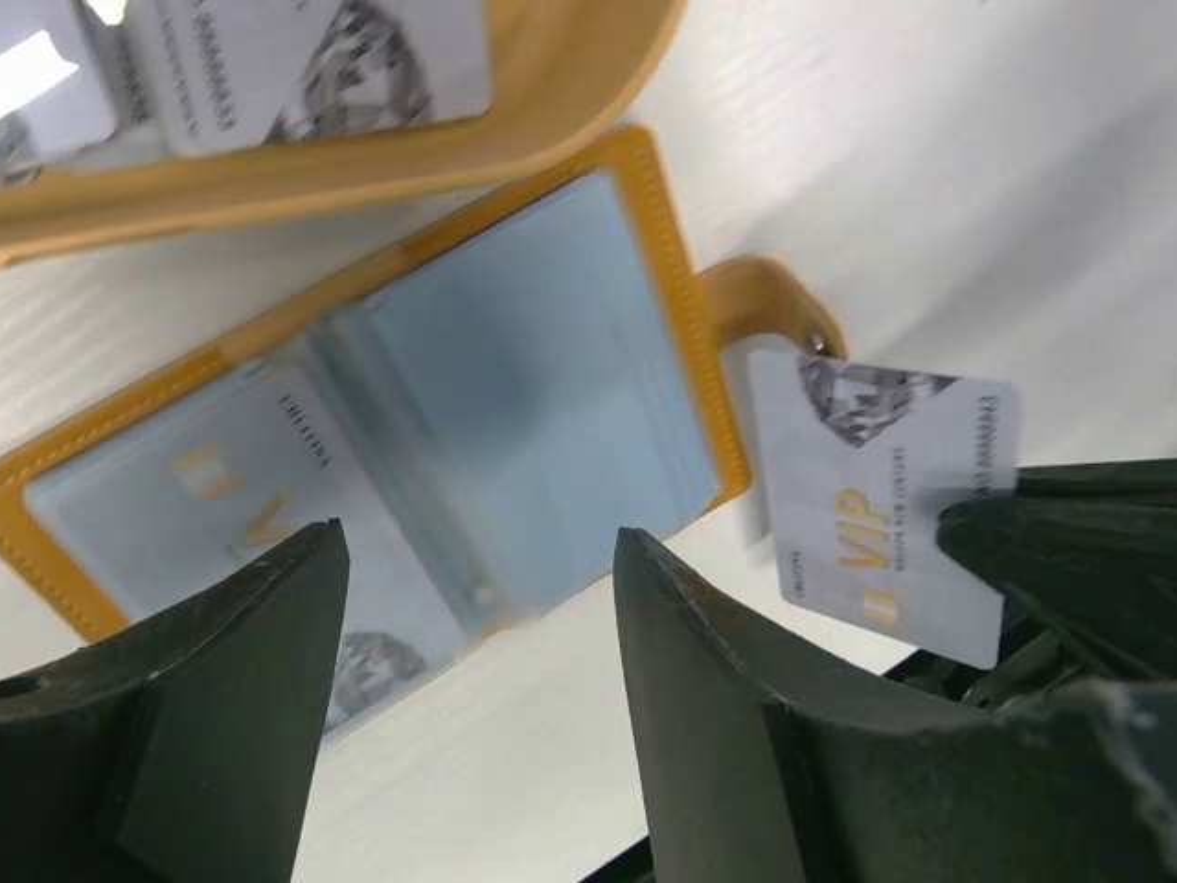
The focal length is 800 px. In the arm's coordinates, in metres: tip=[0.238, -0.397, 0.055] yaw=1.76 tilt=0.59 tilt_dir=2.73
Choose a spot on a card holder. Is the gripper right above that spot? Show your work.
Card holder: pixel (466, 403)
Going straight down, the gripper lands at: (435, 468)
Error right in the picture ~ 0.007 m
Error up in the picture ~ 0.014 m
Picture right, in the arm's axes = (cos(yaw), sin(yaw)) = (cos(1.76), sin(1.76)) = (-0.188, 0.982)
Picture up, in the arm's axes = (-sin(yaw), cos(yaw)) = (-0.982, -0.188)
Move = error right * picture right + error up * picture up = 0.007 * (-0.188, 0.982) + 0.014 * (-0.982, -0.188) = (-0.015, 0.004) m
New position = tip + move = (0.238, -0.397) + (-0.015, 0.004) = (0.223, -0.393) m
Distance to move = sqrt((-0.015)**2 + 0.004**2) = 0.016 m
Lined up (within 0.02 m)? 0.016 < 0.02, so yes
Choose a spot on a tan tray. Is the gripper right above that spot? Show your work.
Tan tray: pixel (574, 46)
Going straight down, the gripper lands at: (435, 468)
Error right in the picture ~ 0.027 m
Error up in the picture ~ 0.084 m
Picture right, in the arm's axes = (cos(yaw), sin(yaw)) = (cos(1.76), sin(1.76)) = (-0.188, 0.982)
Picture up, in the arm's axes = (-sin(yaw), cos(yaw)) = (-0.982, -0.188)
Move = error right * picture right + error up * picture up = 0.027 * (-0.188, 0.982) + 0.084 * (-0.982, -0.188) = (-0.088, 0.011) m
New position = tip + move = (0.238, -0.397) + (-0.088, 0.011) = (0.150, -0.386) m
Distance to move = sqrt((-0.088)**2 + 0.011**2) = 0.089 m
Lined up (within 0.02 m)? 0.089 >= 0.02, so no
